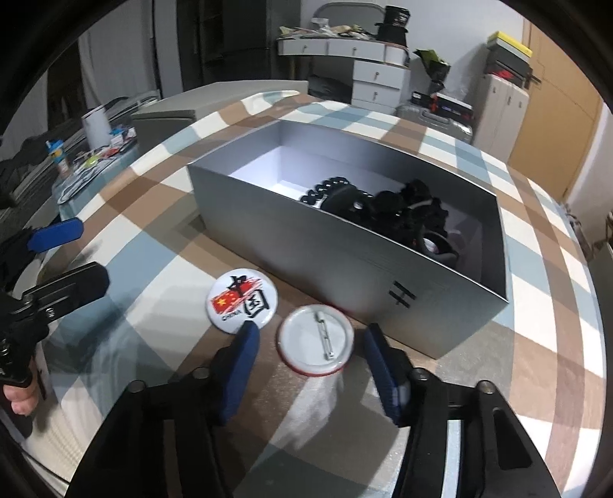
what's the real distance the spot at [410, 75] to the spot at [425, 96]
In centimeters, please. No need to be exact.
Answer: A straight line from the spot at [410, 75] to the spot at [425, 96] would be 52cm long.
Let me know whether the spot at [410, 75] is farther from the camera than 280cm. True or false?
Answer: false
Give me the depth of the spot at [276, 272]. In centimeters, please. No need to be exact.
Answer: The z-distance from the camera to the spot at [276, 272] is 15cm.
Please tell me whether the spot at [126, 283] or the spot at [264, 356] is farther from the camera.
Answer: Looking at the spot at [126, 283] and the spot at [264, 356], the one further back is the spot at [126, 283].
Which would the camera see as farther away: the spot at [446, 168] or the spot at [345, 194]?
Answer: Of the spot at [446, 168] and the spot at [345, 194], the one farther from the camera is the spot at [446, 168].
Depth of the spot at [425, 96] from the viewer (centimeters)? No need to be exact.
Answer: By my estimate, the spot at [425, 96] is 103cm from the camera.
I'd like to know the distance between the spot at [345, 194] and the spot at [276, 272]. In centimeters, please. No need to be exact.
Answer: The estimated distance from the spot at [276, 272] to the spot at [345, 194] is 6cm.
